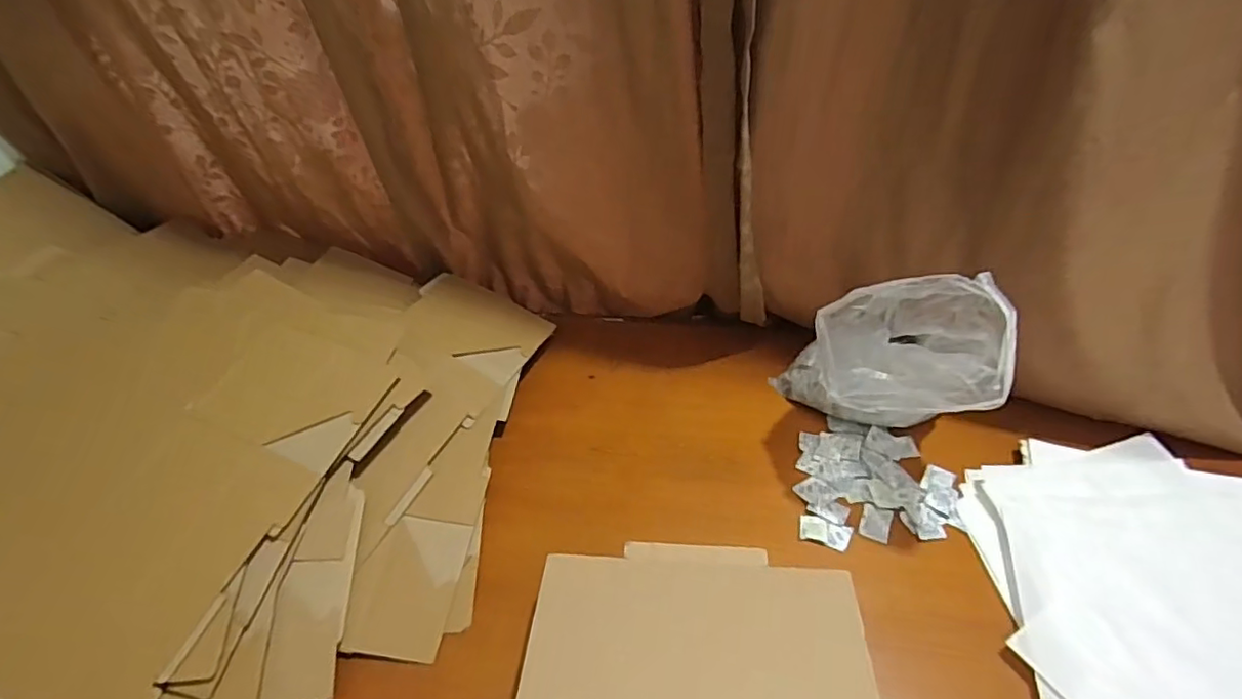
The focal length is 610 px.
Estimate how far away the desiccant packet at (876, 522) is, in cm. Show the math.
Edge pixels: (880, 508), (871, 540)
Real size ≈ 3.6 cm
Size in the image = √((880 - 871)² + (540 - 508)²) = 33 px
Depth = focal length · real size / size in the image = 610 · 3.6 / 33 = 66.5 cm
